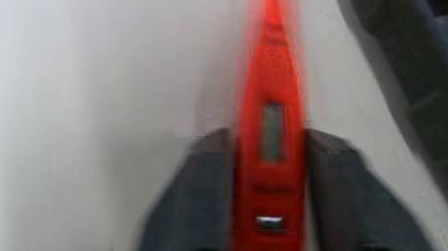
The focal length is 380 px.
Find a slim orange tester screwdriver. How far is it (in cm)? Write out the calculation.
Location: (269, 171)
Opposite edges: (236, 146), (305, 149)
Span in the image = sqrt((305 - 236)^2 + (149 - 146)^2) = 69 px
Physical span: about 1.7 cm
Depth = focal length * physical span / span in the image = 380 * 1.7 / 69 = 9.4 cm
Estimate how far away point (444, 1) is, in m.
0.122
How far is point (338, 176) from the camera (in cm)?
7.5
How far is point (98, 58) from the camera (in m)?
0.109
